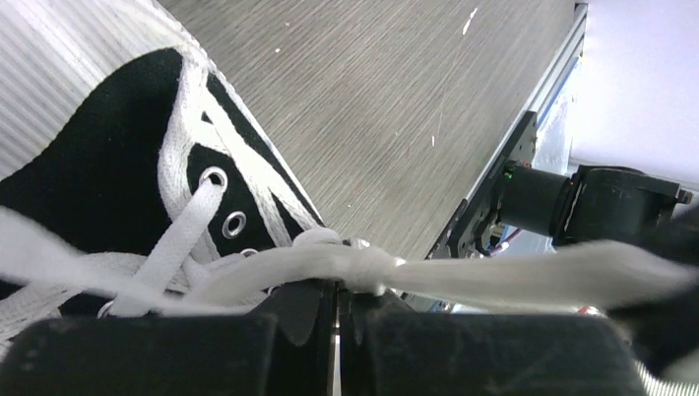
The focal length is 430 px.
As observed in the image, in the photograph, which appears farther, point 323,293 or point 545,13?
point 545,13

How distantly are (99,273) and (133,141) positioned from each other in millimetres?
30

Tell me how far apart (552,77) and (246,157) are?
51.0 centimetres

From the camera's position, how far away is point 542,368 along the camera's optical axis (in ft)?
0.105

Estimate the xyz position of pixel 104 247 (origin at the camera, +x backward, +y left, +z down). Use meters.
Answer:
(-0.095, 0.055, 0.011)

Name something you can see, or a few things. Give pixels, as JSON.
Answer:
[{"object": "white lace", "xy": [516, 273]}]

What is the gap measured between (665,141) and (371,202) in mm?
598

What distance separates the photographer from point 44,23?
0.251ft

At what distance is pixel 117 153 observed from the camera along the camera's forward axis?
0.093 metres

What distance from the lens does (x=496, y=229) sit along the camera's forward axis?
0.452 metres

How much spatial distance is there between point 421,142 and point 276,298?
22.5cm

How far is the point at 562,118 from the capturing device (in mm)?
618

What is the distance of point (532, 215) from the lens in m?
0.413

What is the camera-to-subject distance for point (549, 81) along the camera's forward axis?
517 mm

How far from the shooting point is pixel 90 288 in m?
0.091

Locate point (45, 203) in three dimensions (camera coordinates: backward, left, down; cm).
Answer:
(-8.4, 6.2, 0.1)

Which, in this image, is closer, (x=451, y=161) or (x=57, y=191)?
(x=57, y=191)

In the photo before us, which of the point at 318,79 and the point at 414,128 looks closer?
the point at 318,79
